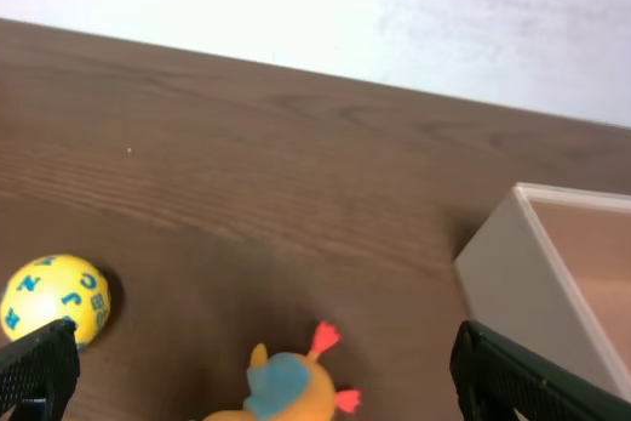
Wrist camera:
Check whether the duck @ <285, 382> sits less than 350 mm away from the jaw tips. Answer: yep
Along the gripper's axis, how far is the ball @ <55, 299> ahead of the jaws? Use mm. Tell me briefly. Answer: 115 mm.
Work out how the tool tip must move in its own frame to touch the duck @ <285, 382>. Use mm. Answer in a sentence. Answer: It's 14 mm right, 119 mm down and 86 mm forward.
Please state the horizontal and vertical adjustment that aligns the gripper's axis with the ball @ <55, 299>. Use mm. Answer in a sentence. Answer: It's 124 mm left and 84 mm down.
